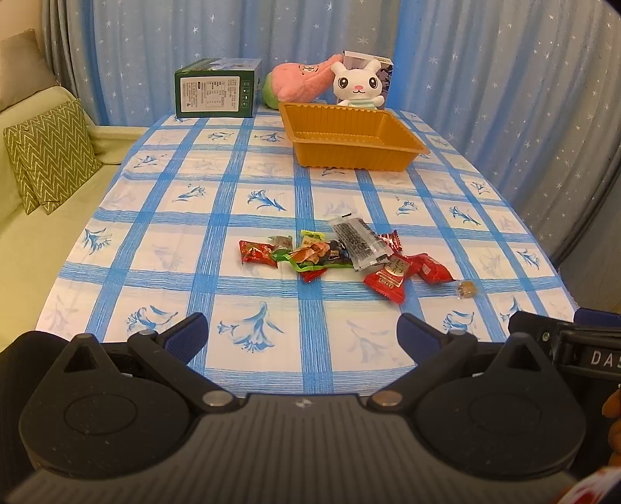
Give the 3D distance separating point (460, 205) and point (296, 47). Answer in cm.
Just about 78.1 centimetres.
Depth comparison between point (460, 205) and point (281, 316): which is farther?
That's point (460, 205).
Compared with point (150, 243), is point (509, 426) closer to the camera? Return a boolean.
True
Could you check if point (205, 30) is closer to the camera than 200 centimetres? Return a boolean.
True
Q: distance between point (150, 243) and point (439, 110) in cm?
It comes to 99.5 centimetres.
